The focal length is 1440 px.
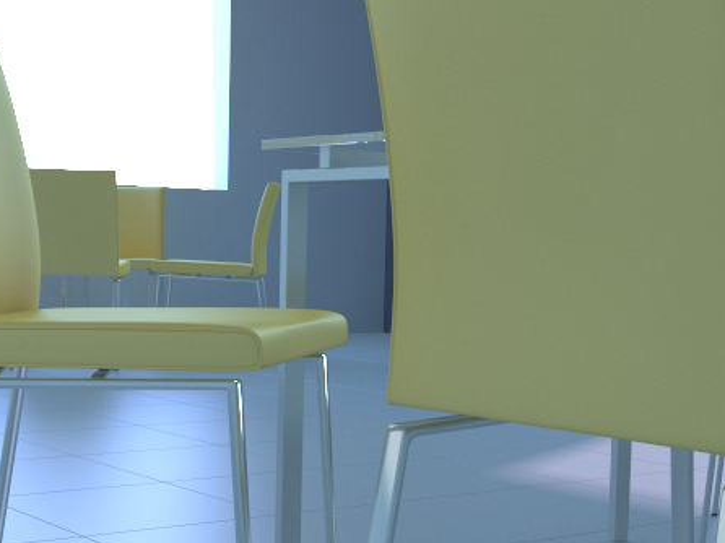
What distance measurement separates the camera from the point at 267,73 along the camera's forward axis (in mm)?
7205

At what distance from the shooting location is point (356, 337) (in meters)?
7.24

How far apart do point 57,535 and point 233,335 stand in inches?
39.0

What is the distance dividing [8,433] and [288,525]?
0.38 meters

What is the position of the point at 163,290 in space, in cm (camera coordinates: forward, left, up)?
(650, 89, -9)

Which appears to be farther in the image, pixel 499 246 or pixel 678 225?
pixel 499 246

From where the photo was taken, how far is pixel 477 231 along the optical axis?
107cm

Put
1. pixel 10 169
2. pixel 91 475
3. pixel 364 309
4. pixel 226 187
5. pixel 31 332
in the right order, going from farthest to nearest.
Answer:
pixel 364 309, pixel 226 187, pixel 91 475, pixel 10 169, pixel 31 332

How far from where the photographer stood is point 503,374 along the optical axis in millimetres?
1044

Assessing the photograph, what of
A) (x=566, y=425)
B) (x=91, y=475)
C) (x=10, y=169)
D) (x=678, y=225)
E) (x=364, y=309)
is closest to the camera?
(x=678, y=225)

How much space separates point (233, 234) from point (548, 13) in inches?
244

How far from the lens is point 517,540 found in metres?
2.26

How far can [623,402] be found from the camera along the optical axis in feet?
3.15

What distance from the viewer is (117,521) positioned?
7.70 ft

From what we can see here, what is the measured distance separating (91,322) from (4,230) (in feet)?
1.18

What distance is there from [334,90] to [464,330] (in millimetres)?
6439

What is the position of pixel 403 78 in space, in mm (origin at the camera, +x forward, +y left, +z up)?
(1113, -32, 147)

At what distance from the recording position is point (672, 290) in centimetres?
94

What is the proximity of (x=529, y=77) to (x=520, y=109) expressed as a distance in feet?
0.08

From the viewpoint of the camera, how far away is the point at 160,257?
6468 mm

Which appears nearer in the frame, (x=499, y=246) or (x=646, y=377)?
(x=646, y=377)

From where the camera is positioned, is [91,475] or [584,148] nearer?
[584,148]

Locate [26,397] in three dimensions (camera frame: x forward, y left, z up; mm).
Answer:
(4151, 964, -363)
